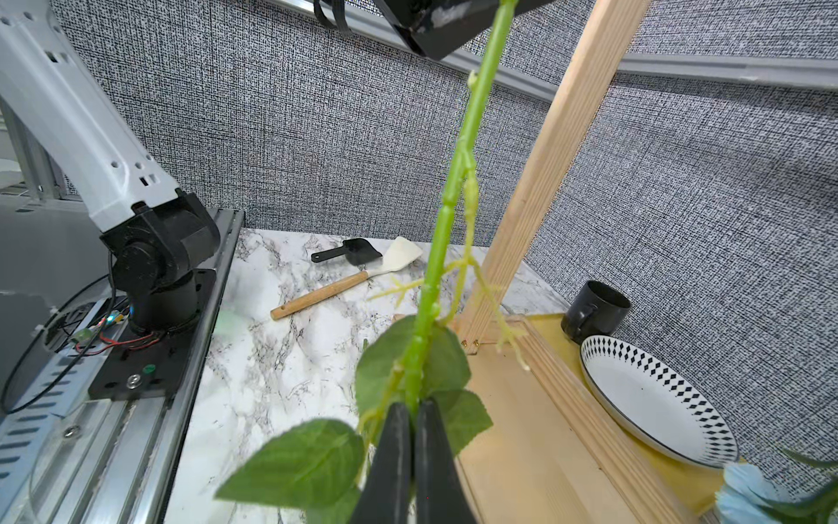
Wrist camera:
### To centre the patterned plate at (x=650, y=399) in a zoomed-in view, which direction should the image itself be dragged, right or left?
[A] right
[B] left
B

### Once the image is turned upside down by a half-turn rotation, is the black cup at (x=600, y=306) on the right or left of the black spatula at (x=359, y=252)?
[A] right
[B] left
B

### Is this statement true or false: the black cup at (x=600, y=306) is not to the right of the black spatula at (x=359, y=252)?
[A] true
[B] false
B

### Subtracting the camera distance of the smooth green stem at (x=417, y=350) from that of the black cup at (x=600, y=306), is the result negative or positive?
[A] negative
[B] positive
B

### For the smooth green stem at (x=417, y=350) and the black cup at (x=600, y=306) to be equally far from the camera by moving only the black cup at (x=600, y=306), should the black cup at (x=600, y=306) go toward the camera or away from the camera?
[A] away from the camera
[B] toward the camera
B

